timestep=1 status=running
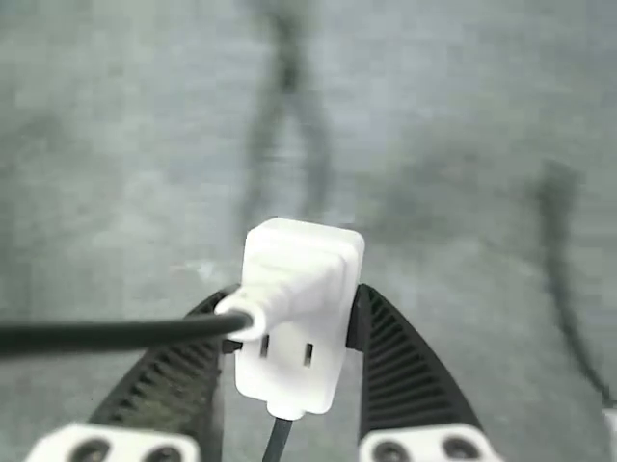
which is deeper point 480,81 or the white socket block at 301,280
Point 480,81 is deeper.
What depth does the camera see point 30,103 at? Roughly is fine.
Somewhere near 204 mm.
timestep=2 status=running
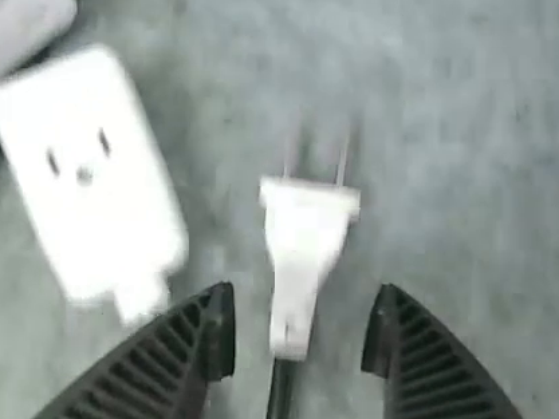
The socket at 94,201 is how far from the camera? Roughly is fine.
Roughly 159 mm.
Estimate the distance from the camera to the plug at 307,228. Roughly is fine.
164 mm, roughly.
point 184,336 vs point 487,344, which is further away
Point 487,344 is the farther one.
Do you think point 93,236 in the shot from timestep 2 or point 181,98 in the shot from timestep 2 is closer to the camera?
It looks like point 93,236 in the shot from timestep 2 is nearer.
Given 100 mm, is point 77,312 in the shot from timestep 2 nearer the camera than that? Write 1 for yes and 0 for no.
0
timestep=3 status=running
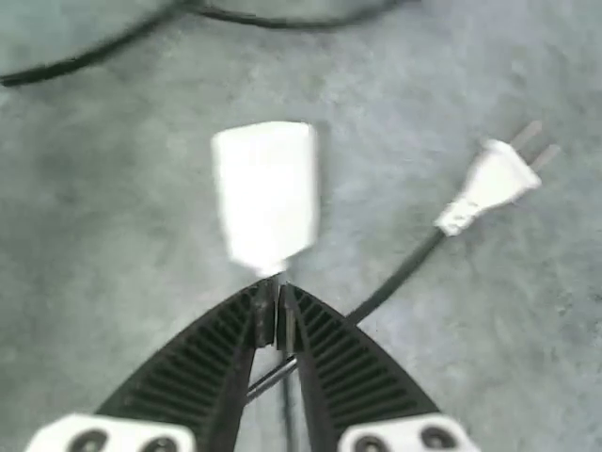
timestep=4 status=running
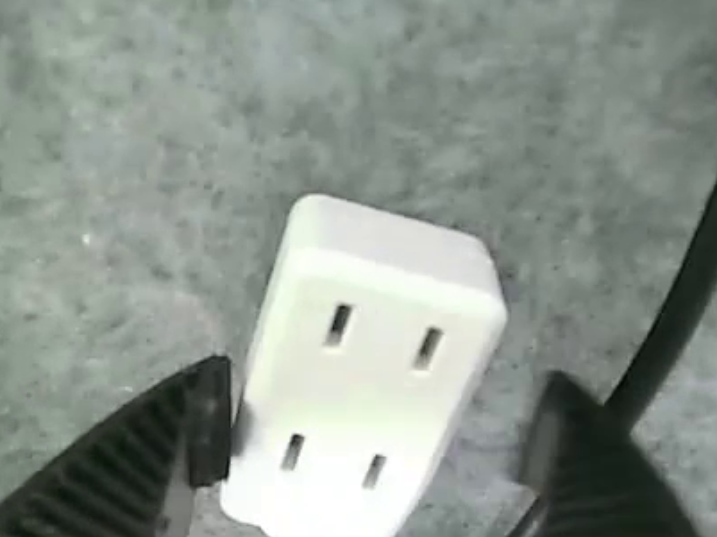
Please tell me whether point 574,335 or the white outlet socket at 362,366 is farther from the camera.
That would be point 574,335.
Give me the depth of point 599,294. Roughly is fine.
About 139 mm.
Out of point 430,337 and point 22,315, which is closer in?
Point 430,337 is in front.
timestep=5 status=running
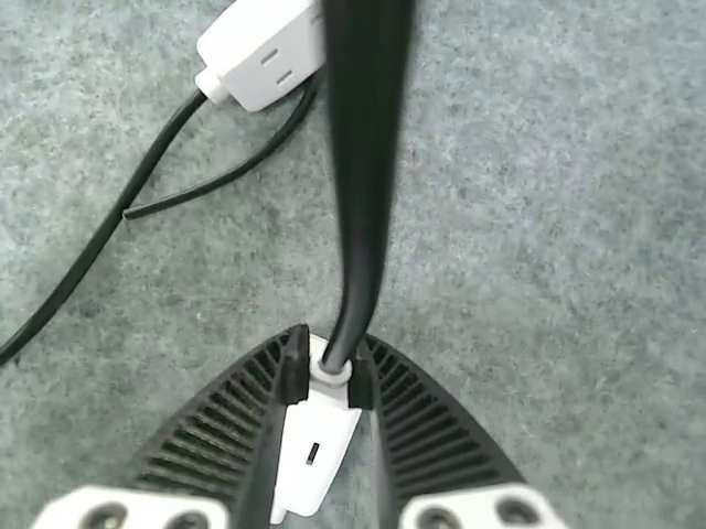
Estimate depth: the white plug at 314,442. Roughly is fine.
The white plug at 314,442 sits about 160 mm away.
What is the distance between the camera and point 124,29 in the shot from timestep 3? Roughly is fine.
Close to 171 mm.
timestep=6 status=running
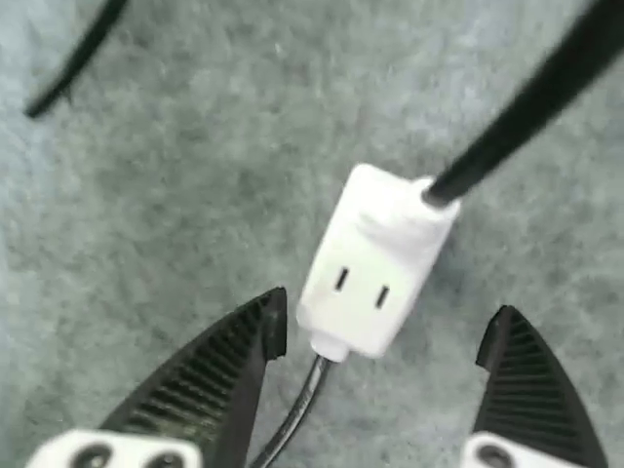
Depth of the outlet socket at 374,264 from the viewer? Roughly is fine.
125 mm from the camera.
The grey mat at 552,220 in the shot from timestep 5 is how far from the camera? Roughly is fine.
Maybe 183 mm.
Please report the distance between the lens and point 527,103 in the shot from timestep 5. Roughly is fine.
The camera is 192 mm from point 527,103 in the shot from timestep 5.
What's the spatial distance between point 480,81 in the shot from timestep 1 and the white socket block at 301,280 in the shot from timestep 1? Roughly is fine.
The distance is about 137 mm.
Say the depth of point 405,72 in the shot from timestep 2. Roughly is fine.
Roughly 184 mm.
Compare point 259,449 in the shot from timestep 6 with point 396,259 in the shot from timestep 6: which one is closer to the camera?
Point 396,259 in the shot from timestep 6 is the nearer one.
